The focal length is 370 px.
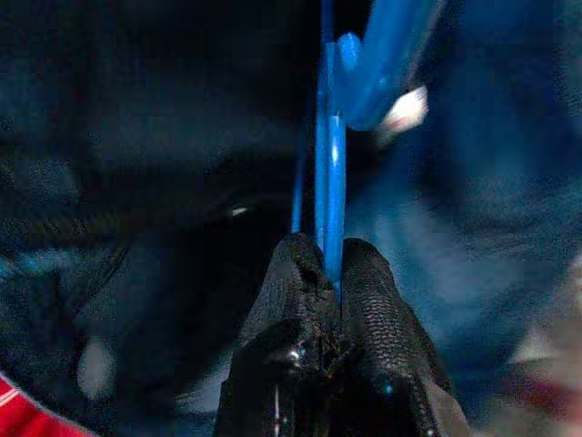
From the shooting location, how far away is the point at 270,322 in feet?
0.211

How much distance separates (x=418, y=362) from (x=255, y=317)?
0.096 feet

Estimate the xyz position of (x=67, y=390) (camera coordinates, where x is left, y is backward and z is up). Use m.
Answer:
(0.127, -0.209, -0.099)

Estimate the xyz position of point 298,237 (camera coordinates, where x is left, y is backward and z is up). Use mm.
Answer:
(-2, -85, -5)

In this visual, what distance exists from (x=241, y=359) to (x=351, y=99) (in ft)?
0.165

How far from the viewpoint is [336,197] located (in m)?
0.079

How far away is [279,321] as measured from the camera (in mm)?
63

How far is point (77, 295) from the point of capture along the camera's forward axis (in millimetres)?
208

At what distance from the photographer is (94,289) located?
211 millimetres

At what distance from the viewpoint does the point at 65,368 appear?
8.32 inches

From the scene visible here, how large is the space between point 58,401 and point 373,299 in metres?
0.218

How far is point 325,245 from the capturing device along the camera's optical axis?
0.263 feet

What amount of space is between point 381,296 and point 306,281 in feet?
0.048

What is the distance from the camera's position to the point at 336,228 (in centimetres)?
7.9

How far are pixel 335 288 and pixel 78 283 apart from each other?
18.4 cm

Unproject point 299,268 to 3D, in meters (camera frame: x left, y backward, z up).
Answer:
(-0.002, -0.073, -0.010)

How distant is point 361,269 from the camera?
0.078 m

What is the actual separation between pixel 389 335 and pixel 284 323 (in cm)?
1.8
